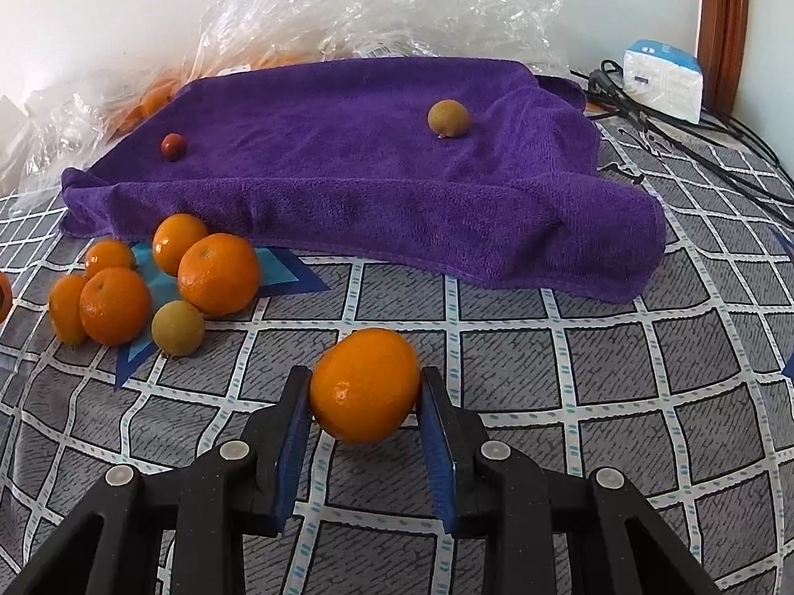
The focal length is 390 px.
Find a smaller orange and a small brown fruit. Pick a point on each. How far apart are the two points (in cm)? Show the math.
Smaller orange: pixel (365, 386), depth: about 9.9 cm
Small brown fruit: pixel (177, 327), depth: about 15.1 cm
Difference in the image plane: about 8.0 cm
Depth difference = 15.1 - 9.9 = 5.2 cm
Total distance = sqrt(difference in the image plane^2 + depth difference^2) = sqrt(8.0^2 + 5.2^2) = 9.5 cm
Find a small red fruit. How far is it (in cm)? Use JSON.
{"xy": [173, 146], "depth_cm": 28.1}
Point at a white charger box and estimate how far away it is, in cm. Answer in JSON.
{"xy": [665, 82], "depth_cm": 25.3}
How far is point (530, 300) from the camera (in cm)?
15.3
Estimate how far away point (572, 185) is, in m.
0.133
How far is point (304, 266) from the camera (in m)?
0.187
